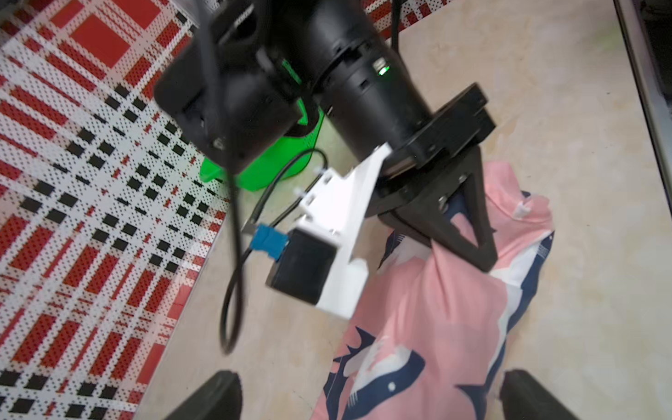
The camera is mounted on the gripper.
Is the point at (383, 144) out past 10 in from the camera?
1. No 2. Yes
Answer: 1. No
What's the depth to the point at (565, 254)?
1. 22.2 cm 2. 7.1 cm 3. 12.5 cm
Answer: 1. 22.2 cm
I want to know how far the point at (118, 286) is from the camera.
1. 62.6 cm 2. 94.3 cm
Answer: 1. 62.6 cm
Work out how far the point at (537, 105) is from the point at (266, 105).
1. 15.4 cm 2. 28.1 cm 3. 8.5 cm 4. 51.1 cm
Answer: 2. 28.1 cm
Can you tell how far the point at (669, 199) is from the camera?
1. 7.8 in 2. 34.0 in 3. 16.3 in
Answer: 1. 7.8 in
